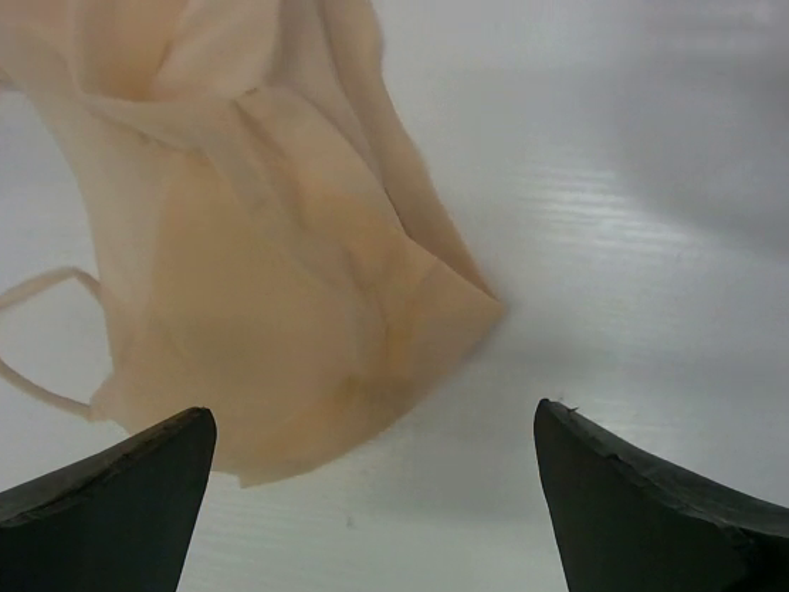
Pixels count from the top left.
How far must I translate sideways so my jaws align with the bra at (249, 227)? Give it in inches. Just the number. Count left as positive.
+1.9
5.8in forward along the gripper axis — would that still leave it short of the bra at (249, 227)? Return a boolean.
False
